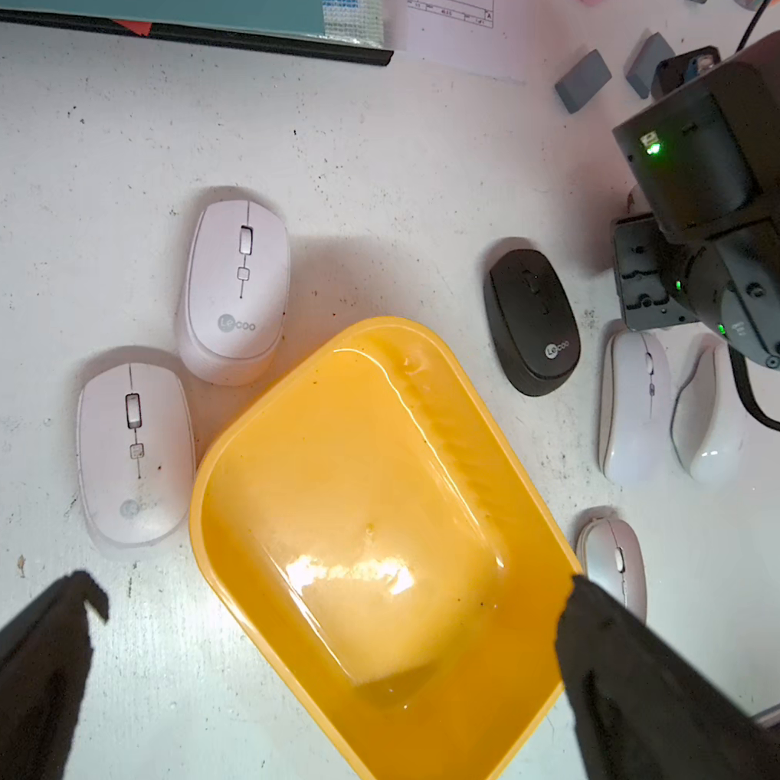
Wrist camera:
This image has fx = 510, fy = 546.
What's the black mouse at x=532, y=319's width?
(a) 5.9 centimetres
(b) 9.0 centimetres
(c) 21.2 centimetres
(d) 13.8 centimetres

a

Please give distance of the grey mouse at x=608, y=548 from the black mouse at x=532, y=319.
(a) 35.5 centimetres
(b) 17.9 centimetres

b

